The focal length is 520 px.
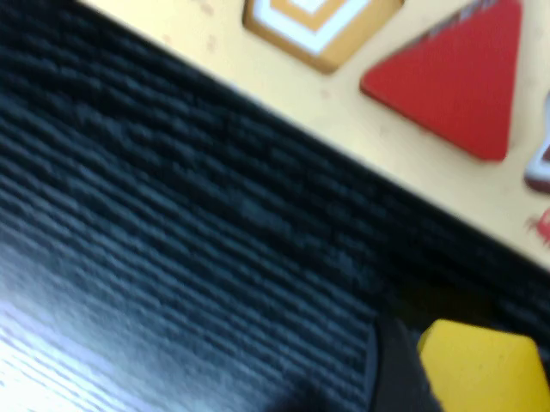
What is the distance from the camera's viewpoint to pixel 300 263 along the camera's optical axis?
0.455 feet

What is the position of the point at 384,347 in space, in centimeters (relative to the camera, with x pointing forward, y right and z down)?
(9.5, 2.1, 2.5)

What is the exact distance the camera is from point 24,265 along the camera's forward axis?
143mm

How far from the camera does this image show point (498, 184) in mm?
132

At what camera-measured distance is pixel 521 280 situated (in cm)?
13.7

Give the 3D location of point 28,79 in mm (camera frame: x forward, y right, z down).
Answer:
(134, -61, -34)

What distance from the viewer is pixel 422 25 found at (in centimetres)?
12.5

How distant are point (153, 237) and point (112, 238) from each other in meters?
0.011

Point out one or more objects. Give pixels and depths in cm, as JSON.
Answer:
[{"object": "triangle", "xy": [455, 81], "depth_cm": 12.4}]

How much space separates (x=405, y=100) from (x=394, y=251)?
1.54 inches

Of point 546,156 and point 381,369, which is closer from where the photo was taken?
point 381,369

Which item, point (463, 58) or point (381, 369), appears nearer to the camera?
point (381, 369)

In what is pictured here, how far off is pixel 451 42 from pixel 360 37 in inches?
0.83

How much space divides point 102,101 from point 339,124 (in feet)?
0.200

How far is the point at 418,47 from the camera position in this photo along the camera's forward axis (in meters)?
0.123

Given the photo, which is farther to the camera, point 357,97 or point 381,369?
point 357,97

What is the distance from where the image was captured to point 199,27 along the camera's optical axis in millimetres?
128

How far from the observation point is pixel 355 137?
5.18 inches
